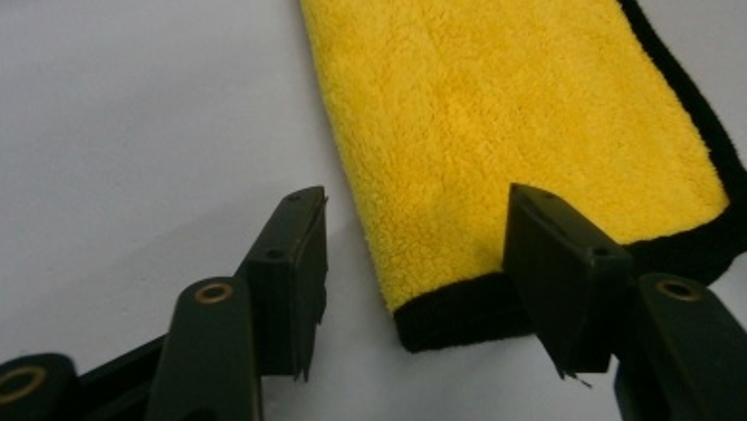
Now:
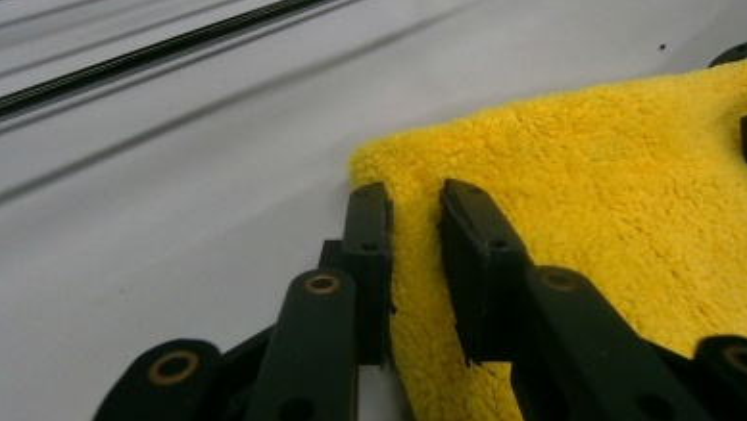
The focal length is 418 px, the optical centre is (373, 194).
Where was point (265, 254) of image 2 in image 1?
[143, 39]
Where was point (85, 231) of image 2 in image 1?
out of view
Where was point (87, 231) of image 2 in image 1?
out of view
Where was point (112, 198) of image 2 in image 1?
out of view
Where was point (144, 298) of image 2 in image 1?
[43, 58]
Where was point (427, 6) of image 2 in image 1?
out of view
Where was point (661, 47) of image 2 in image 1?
out of view
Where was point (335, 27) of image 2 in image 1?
out of view
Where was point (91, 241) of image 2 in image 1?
out of view
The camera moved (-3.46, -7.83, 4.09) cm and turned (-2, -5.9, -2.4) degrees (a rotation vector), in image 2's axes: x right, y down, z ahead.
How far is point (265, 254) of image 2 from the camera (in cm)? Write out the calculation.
Match in image 1: (143, 39)
Lens distortion: small
With the camera's turn undone = (143, 39) rotated by (2, 5.9, 2.4) degrees = (200, 22)
Disparity in y = 22 - 254 = -232 px
Pixels from centre = 22 - 194 = -172 px
Depth = (focal length * move down - pixels from centre * move ahead) / disparity = (418 * (-7.83) - (-172) * 4.09) / (-232) = (-3272.94 - (-703.48)) / (-232) = -2569.46 / (-232) = 11.1 cm
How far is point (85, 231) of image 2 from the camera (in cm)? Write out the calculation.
Match in image 1: out of view, so can't triangulate
Estimated depth ≈ 10.6 cm
